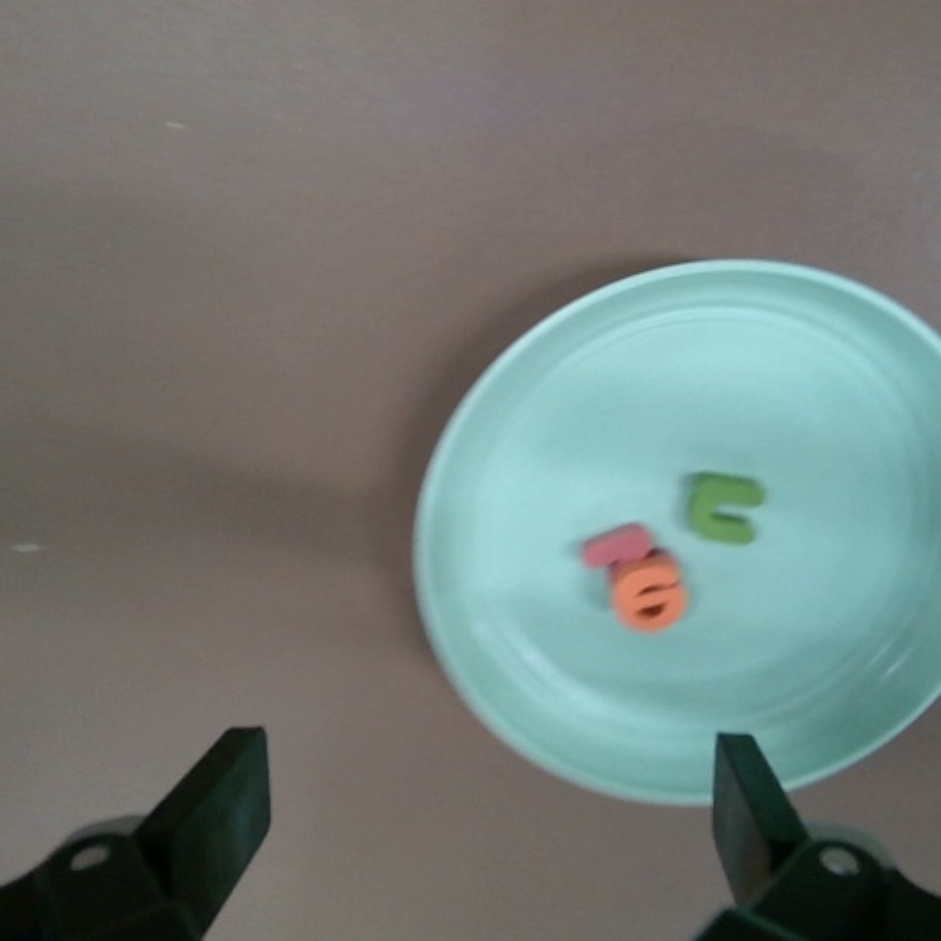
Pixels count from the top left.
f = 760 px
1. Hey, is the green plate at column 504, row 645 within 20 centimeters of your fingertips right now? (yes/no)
Yes
